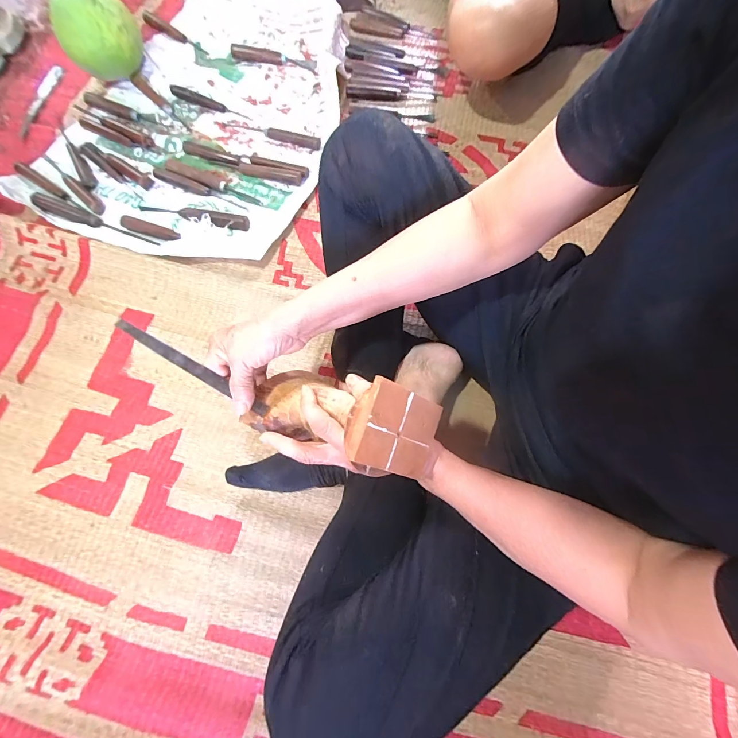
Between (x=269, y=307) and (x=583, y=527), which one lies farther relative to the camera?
(x=269, y=307)

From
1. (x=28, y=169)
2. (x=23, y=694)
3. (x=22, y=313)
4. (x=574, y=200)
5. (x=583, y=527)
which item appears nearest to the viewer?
(x=574, y=200)

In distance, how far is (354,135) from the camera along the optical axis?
14.62 inches

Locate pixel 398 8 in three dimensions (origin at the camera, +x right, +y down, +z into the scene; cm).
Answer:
(6.4, -77.5, 75.6)

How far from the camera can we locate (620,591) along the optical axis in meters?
0.26

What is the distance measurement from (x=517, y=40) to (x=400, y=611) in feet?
2.53

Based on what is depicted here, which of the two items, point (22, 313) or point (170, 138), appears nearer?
point (22, 313)

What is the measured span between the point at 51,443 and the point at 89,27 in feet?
2.21

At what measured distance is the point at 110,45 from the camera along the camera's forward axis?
60.9cm

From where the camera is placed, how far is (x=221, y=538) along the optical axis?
465mm

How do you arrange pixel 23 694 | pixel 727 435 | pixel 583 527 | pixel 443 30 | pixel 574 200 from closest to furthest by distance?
pixel 727 435
pixel 574 200
pixel 583 527
pixel 23 694
pixel 443 30

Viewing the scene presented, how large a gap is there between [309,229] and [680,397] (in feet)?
1.82

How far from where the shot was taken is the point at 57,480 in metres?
0.47

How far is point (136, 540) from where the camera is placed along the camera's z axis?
1.509ft

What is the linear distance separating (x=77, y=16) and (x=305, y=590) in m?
0.90

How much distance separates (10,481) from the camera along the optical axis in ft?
1.54

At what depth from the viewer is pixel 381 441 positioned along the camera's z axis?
28.0 cm

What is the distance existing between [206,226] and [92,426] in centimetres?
32.8

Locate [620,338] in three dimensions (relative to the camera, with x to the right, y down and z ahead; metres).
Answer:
(0.164, -0.020, 0.229)

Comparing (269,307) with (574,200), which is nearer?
(574,200)

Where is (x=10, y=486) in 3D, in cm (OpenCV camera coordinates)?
(-48.0, 15.8, 46.9)

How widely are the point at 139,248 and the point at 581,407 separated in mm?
644

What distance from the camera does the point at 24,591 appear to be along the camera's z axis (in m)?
0.43
